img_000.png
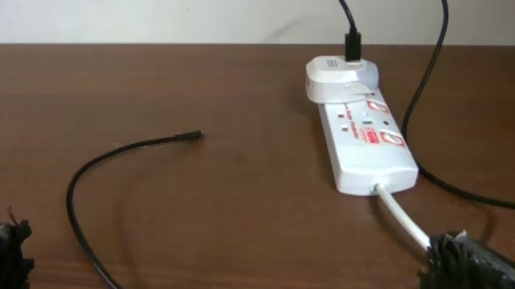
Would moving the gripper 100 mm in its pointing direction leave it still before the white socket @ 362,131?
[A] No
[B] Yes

[B] Yes

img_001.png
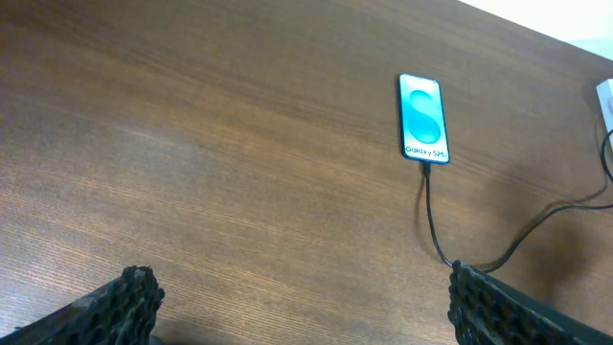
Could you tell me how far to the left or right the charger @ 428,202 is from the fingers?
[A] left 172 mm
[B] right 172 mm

[B] right 172 mm

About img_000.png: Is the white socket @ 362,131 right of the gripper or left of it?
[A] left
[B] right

[B] right

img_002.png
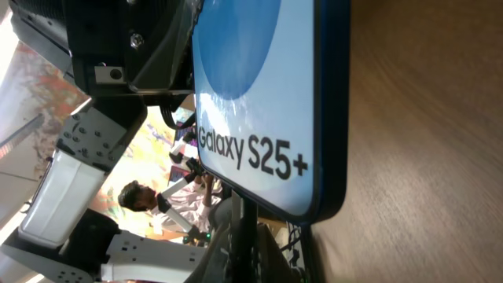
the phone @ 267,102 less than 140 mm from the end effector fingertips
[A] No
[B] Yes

[B] Yes

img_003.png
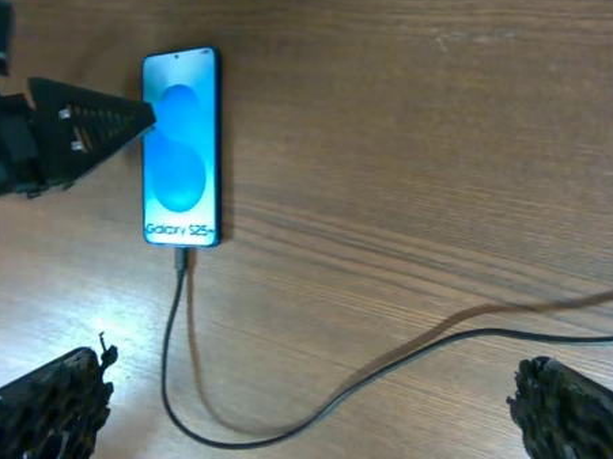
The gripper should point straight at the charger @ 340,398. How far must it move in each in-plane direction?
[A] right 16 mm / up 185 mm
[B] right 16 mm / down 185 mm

[B] right 16 mm / down 185 mm

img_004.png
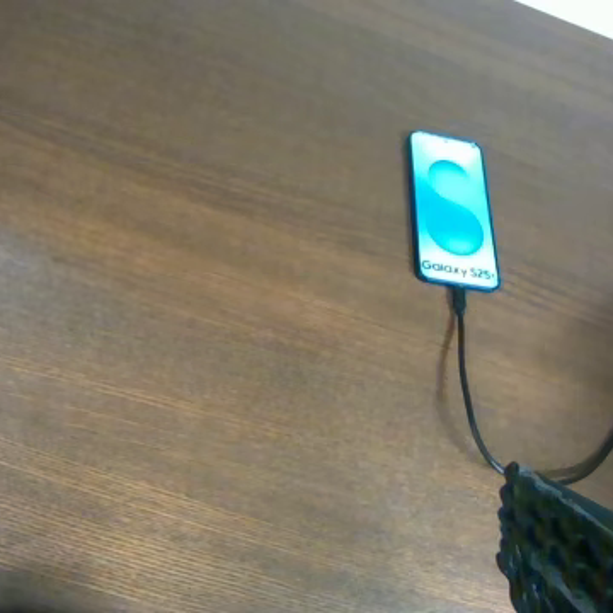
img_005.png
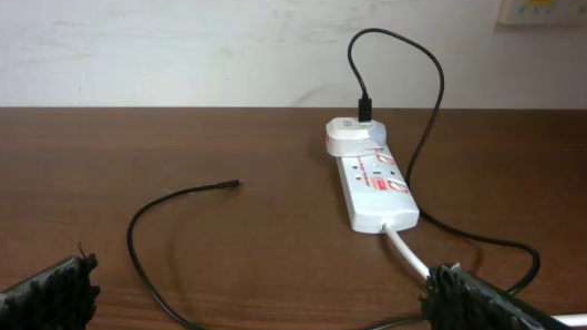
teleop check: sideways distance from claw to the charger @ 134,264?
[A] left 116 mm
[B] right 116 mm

[A] left 116 mm

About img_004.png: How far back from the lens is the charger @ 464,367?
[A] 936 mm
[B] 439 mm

[B] 439 mm

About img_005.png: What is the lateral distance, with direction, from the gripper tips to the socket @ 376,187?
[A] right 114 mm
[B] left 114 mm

[A] right 114 mm

